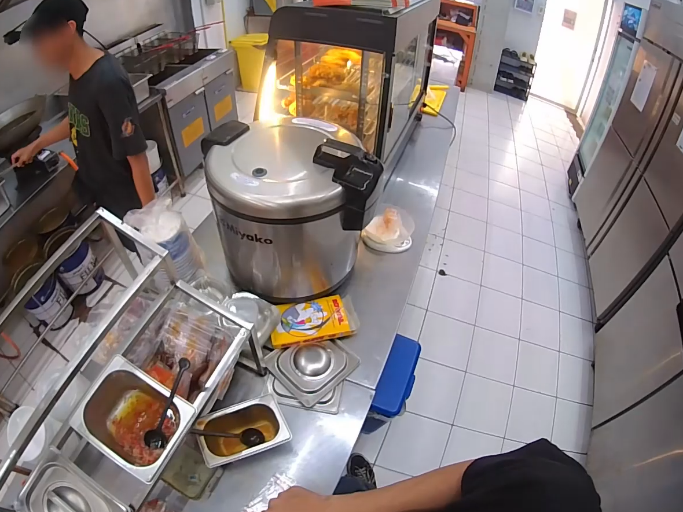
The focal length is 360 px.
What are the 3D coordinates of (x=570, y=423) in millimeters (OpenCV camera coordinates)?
(1320, 946, 1529)

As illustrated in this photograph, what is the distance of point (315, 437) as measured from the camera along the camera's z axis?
717 mm

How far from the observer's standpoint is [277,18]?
32.56 inches

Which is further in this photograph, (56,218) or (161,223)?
(56,218)

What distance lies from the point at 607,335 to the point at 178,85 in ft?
10.229

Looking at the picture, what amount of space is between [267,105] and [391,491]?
107.0cm

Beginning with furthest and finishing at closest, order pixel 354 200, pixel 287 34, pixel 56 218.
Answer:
pixel 56 218, pixel 287 34, pixel 354 200

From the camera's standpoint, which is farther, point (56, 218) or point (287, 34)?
point (56, 218)

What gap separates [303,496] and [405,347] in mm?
828

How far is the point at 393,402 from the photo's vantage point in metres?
1.130

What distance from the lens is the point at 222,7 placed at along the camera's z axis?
8.787ft

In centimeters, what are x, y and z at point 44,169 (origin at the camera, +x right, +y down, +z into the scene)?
(-146.6, -42.3, 126.9)

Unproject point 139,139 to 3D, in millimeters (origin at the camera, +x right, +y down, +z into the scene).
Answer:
(-636, -372, 952)

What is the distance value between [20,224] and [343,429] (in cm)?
244.9

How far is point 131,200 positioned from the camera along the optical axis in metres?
1.062

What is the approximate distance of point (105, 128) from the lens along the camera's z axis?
854mm

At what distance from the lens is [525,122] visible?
3.867 m

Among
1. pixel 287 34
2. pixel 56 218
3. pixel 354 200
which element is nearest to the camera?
pixel 354 200

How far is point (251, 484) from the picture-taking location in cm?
63.0

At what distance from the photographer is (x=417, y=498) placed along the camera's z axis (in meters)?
0.422

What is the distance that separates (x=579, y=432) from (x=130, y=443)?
82.30 inches

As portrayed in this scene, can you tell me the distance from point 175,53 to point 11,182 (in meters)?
1.466
